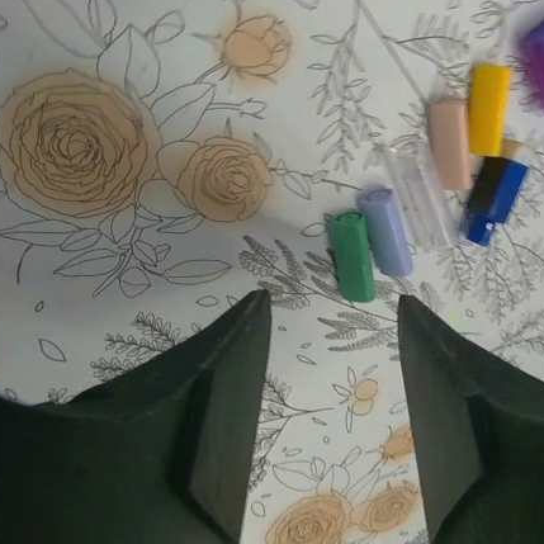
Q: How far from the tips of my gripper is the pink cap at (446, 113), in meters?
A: Around 0.075 m to the pink cap at (446, 113).
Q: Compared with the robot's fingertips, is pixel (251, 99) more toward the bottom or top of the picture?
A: Pixel (251, 99) is closer to the top edge than the robot's fingertips.
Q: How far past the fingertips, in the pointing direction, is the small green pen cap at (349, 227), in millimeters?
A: Close to 27 mm.
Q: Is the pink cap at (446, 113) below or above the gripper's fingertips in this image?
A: The pink cap at (446, 113) appears above the gripper's fingertips in the image.
